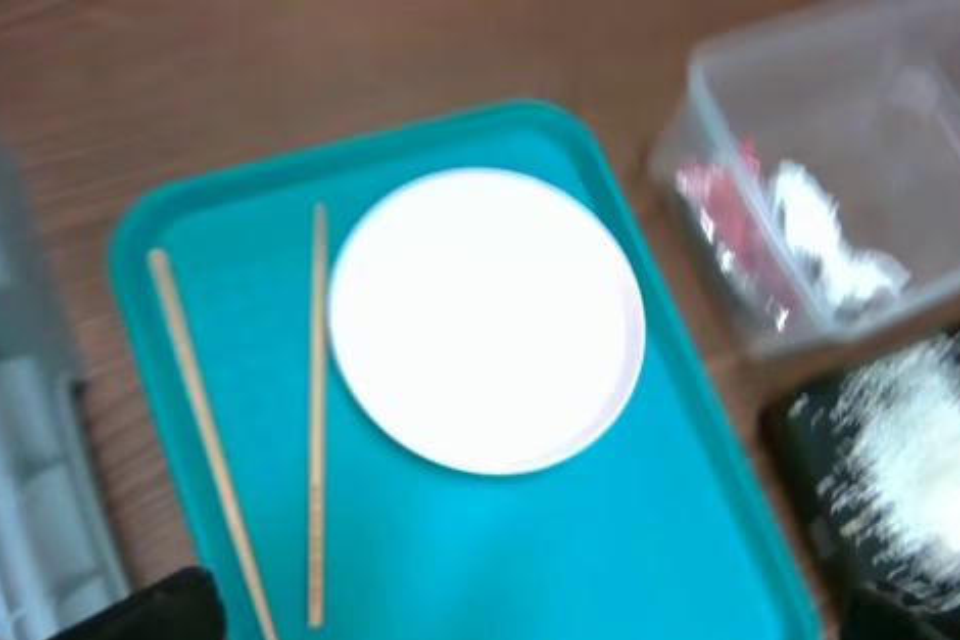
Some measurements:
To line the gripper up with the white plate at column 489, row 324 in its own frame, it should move 28 mm to the left and 81 mm down.
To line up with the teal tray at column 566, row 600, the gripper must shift right.
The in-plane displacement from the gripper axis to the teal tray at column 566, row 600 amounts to 18 mm to the right and 212 mm down.
